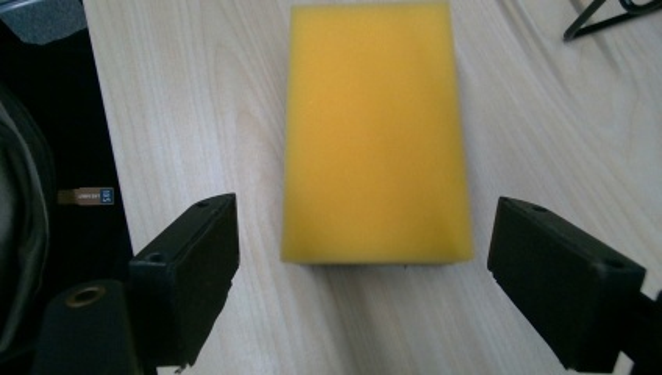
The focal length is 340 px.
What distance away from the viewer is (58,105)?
0.278 m

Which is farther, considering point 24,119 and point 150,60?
point 24,119

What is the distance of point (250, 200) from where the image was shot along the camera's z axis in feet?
0.541

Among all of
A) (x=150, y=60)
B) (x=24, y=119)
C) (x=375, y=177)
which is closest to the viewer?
(x=375, y=177)

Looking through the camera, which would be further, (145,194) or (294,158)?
(145,194)

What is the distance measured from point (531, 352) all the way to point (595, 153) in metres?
0.097

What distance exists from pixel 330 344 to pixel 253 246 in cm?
5.6

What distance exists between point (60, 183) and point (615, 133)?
36.5 cm

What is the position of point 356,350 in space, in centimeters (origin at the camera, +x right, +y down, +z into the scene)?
(1.1, 7.1, 14.7)

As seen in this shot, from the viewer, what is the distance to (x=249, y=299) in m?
0.154

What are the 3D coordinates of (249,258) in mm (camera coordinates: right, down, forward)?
(-38, 33, 158)

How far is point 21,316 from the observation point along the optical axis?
0.224 metres

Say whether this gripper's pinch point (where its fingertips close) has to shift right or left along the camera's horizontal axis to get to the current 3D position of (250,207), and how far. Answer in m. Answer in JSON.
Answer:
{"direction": "left", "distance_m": 0.047}

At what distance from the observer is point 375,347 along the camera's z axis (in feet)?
0.483

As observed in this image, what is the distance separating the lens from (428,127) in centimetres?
13.4

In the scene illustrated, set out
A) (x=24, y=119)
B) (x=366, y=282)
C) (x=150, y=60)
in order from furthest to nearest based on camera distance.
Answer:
(x=24, y=119), (x=150, y=60), (x=366, y=282)

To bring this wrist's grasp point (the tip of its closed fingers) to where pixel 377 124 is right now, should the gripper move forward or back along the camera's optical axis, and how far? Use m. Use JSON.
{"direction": "forward", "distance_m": 0.023}

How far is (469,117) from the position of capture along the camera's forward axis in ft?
0.552

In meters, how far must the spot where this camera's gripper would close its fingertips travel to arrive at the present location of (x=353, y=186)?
0.019

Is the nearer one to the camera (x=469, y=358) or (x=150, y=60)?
(x=469, y=358)

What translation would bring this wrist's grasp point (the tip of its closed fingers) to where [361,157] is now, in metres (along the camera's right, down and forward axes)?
(0.003, -0.018, 0.020)

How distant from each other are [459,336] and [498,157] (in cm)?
8.5

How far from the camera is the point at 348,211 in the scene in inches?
5.06

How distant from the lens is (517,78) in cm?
17.1

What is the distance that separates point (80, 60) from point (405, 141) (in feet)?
0.989

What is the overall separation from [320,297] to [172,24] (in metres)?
0.170

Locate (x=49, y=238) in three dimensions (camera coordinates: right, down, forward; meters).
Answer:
(-0.202, 0.037, 0.242)
